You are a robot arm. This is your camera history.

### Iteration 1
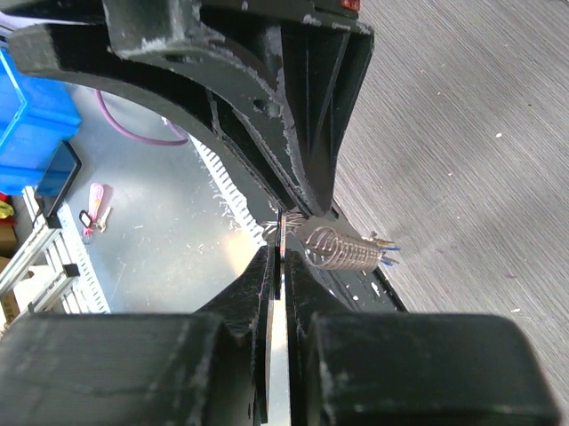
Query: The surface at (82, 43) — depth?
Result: 8.5 centimetres
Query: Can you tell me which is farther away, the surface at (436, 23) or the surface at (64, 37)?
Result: The surface at (436, 23)

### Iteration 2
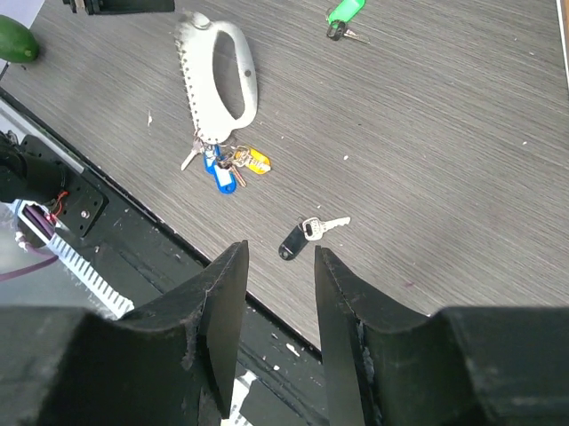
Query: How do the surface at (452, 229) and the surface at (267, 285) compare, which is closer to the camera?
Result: The surface at (452, 229)
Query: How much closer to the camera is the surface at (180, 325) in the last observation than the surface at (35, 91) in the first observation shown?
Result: 57.3 centimetres

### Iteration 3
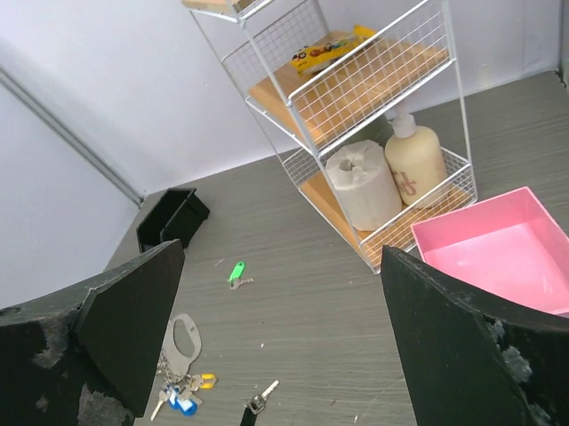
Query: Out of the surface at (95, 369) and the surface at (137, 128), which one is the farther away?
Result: The surface at (137, 128)
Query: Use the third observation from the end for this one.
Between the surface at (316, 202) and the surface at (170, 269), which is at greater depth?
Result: The surface at (170, 269)
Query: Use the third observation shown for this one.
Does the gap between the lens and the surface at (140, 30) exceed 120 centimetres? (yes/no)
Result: No
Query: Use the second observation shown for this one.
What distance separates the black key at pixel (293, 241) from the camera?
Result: 39.0 centimetres
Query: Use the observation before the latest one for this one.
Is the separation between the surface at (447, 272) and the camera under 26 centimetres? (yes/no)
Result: No
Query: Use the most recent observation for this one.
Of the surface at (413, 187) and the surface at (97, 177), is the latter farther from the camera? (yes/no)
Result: Yes
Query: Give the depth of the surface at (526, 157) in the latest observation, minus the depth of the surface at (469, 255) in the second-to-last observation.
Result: 20.7 centimetres
